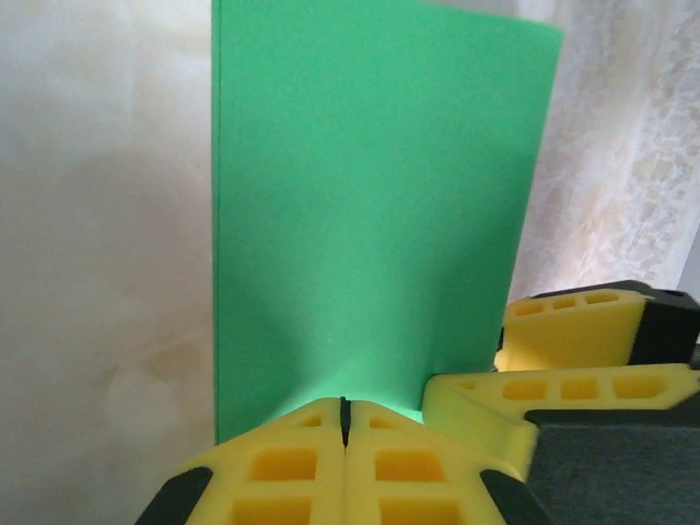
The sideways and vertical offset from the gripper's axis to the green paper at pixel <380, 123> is 0.007 meters right and 0.059 meters up.
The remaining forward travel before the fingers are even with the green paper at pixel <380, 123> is 0.025 meters.
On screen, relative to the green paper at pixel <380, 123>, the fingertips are lower.
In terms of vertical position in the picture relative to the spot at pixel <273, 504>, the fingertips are further up.
